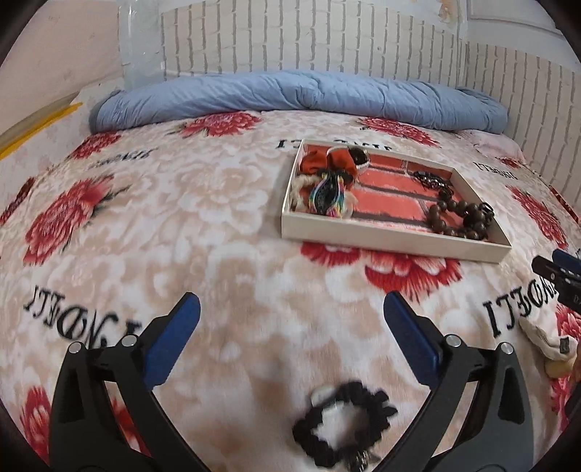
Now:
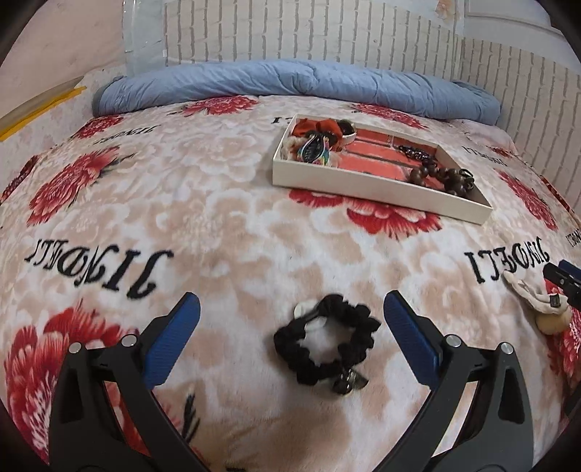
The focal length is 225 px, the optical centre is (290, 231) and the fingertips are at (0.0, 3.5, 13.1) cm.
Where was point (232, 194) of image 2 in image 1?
[237, 250]
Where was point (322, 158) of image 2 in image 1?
[337, 206]
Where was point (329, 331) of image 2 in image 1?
[346, 414]
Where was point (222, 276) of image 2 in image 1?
[233, 359]
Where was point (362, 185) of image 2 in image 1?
[381, 239]
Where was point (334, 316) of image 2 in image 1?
[352, 401]
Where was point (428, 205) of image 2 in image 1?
[449, 252]
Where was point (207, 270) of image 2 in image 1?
[216, 352]
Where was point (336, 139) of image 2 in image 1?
[351, 177]
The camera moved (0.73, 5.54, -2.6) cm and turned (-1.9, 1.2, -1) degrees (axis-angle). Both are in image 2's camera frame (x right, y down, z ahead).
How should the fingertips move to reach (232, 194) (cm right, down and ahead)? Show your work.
Match in image 1: (237, 250)
Lens distortion: small
Corrected for the turn = (237, 250) rotated by (1.9, -1.2, 1) degrees = (232, 242)
Shift in y = 242 - 194 = 48 px
Pixels from centre = 242 - 231 = 11 px
Depth = (focal length * move down - pixels from centre * move ahead) / shift = (225 * 5.54 - 11 * (-2.6)) / 48 = (1246.5 - (-28.6)) / 48 = 1275.1 / 48 = 26.6 cm
Right of the camera ≈ -7.2 cm
Down from the camera ≈ -4.6 cm
Offset = (right, down, depth) - fingertips = (-7.2, -4.6, 26.6) - (0.0, 3.5, 13.1) = (-7.2, -8.1, 13.5) cm
Between the fingers? no
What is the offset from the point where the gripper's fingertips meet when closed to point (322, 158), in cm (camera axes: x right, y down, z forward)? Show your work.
Match in image 1: (337, 206)
Lens distortion: too large to triangulate
Depth by eye ≈ 26.8 cm
Right of the camera ≈ 3.9 cm
Down from the camera ≈ -9.0 cm
Offset = (right, down, depth) - fingertips = (3.9, -9.0, 26.8) - (0.0, 3.5, 13.1) = (3.9, -12.5, 13.7) cm
Between the fingers? no
